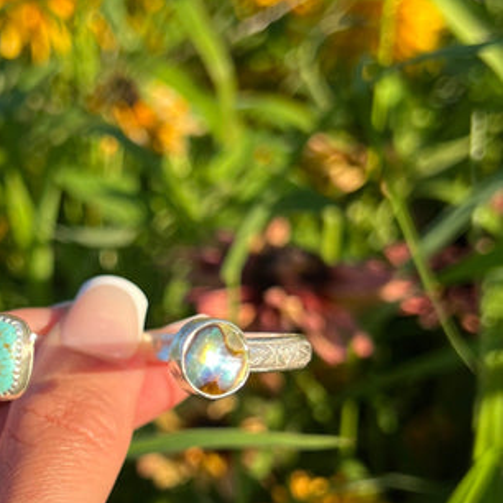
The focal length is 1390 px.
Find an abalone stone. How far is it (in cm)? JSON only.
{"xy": [216, 359], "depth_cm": 20.5}
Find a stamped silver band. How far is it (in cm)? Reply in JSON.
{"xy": [181, 350], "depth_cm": 20.5}
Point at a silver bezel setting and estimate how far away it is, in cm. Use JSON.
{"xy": [18, 357], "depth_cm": 21.2}
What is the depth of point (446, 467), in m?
0.307
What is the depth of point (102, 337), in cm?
21.3
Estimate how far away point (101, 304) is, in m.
0.216
